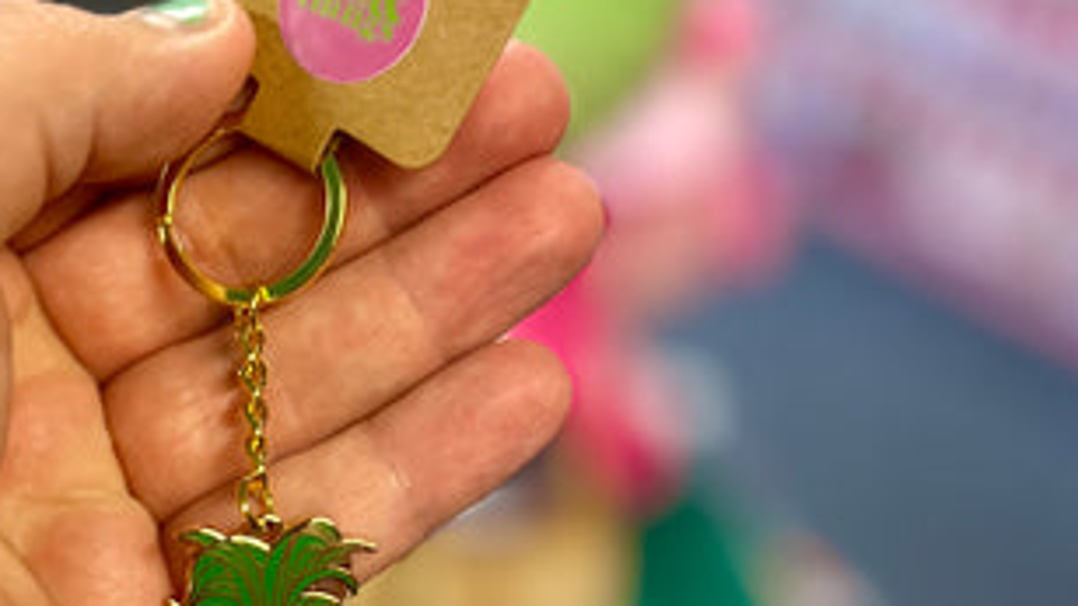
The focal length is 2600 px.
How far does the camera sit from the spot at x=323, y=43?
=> roughly 0.33 meters
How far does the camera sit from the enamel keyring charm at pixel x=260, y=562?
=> roughly 0.34 meters
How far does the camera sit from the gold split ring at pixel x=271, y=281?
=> roughly 0.35 meters
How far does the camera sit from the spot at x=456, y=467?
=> roughly 0.35 meters
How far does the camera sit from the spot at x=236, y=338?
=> roughly 0.35 meters
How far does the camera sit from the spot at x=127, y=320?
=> roughly 0.35 meters
